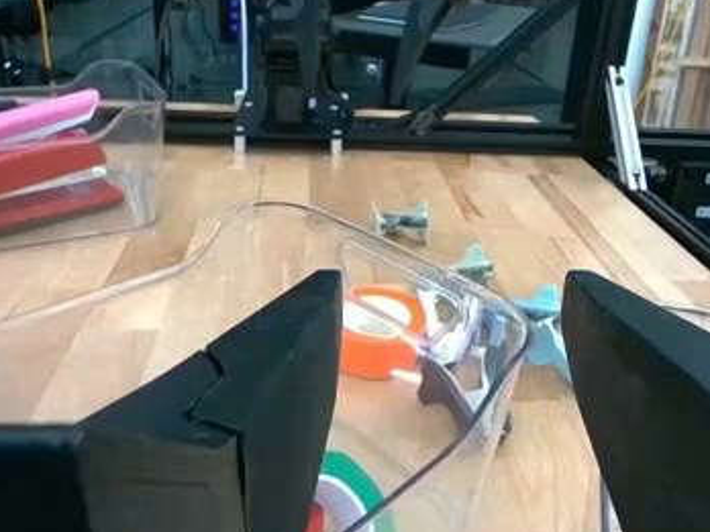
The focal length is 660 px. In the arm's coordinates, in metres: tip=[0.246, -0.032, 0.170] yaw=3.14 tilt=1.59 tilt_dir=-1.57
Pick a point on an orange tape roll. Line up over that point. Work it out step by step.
Orange tape roll: pixel (376, 349)
Where the gripper would land: below the image
Gap right in the image: about -0.002 m
Gap up in the image: about 0.235 m
Image right, in the arm's axes = (cos(yaw), sin(yaw)) = (cos(3.14), sin(3.14)) = (-1.000, 0.002)
Image up, in the arm's axes = (-sin(yaw), cos(yaw)) = (-0.002, -1.000)
Move = gap right * image right + gap up * image up = -0.002 * (-1.000, 0.002) + 0.235 * (-0.002, -1.000) = (0.002, -0.235) m
Goal = tip + move = (0.246, -0.032) + (0.002, -0.235) = (0.248, -0.267) m
Length of the move = sqrt(0.002^2 + (-0.235)^2) = 0.235 m
Lined up to begin with (within 0.02 m)? 0.235 >= 0.02, so no
